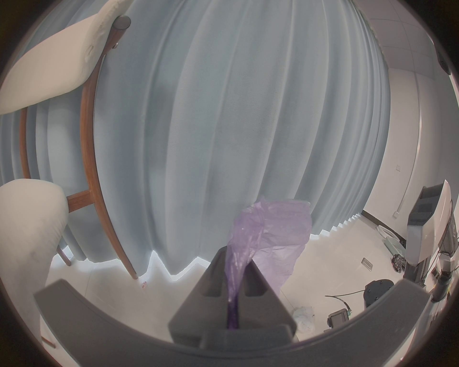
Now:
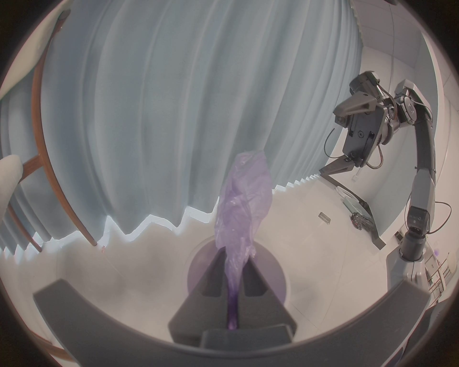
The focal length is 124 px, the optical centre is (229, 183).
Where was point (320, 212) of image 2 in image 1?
[362, 257]
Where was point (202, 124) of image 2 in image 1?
[266, 177]
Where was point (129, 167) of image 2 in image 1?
[191, 215]
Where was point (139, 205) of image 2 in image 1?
[190, 249]
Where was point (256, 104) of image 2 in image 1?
[314, 155]
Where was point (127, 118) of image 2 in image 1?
[197, 169]
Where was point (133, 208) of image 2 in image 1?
[185, 252]
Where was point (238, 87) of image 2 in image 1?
[305, 143]
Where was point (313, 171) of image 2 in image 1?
[355, 212]
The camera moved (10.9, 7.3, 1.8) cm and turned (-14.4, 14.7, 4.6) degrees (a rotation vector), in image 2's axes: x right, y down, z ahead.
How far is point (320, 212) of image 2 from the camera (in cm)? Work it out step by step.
Same point in image 1: (362, 257)
Lens distortion: too large to triangulate
Depth by eye ≈ 95.4 cm
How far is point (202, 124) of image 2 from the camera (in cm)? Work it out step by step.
Same point in image 1: (266, 177)
Lens distortion: too large to triangulate
Depth by eye ≈ 40.7 cm
